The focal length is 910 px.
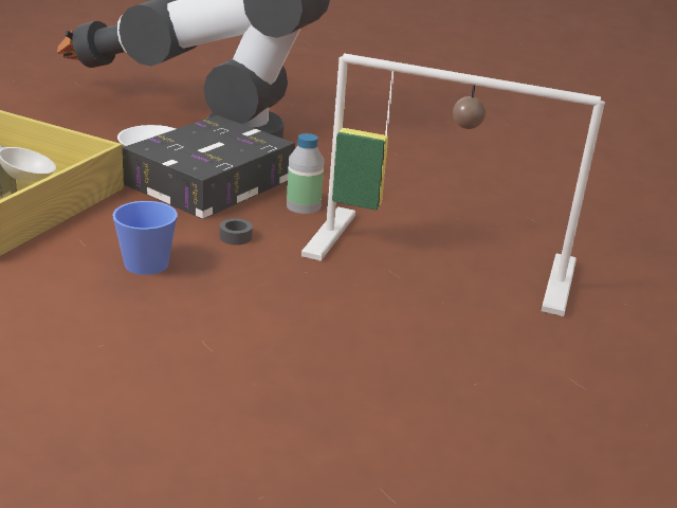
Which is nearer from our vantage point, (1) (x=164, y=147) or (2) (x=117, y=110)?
(1) (x=164, y=147)

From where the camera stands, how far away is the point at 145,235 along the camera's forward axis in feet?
3.881

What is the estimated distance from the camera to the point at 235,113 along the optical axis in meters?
1.601

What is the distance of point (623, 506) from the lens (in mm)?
902

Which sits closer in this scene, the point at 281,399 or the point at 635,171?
the point at 281,399

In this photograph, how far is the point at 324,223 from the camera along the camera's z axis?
1373 mm

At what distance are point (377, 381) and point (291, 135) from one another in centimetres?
76.3

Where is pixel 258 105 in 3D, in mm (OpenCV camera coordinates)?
(-138, -257, 1581)

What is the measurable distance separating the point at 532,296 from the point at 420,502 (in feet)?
1.469

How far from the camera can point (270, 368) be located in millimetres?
1058

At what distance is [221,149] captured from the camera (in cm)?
145.5

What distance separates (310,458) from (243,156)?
638 millimetres

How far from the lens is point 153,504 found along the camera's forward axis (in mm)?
856

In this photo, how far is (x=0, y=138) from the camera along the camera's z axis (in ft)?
4.993

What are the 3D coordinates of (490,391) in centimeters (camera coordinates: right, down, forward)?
(17.5, 15.8, 105.3)

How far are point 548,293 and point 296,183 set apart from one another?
0.417 meters

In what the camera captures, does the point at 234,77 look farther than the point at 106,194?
Yes
